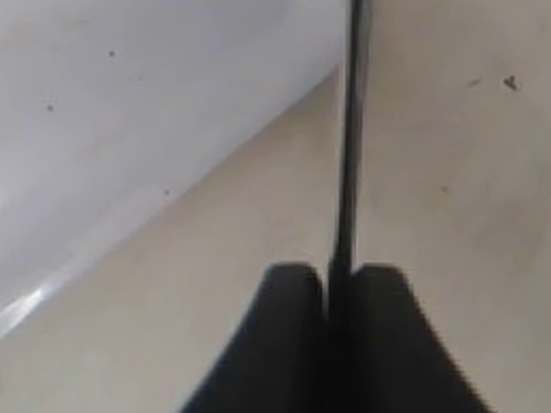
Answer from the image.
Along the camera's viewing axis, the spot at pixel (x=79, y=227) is 229 mm out.
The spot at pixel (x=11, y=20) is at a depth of 228 mm.
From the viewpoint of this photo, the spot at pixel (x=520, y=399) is 300 mm away.
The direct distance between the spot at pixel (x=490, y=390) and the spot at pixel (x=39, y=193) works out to 139 mm.
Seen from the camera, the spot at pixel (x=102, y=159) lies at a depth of 236 mm.
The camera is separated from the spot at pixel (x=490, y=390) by 294 mm.
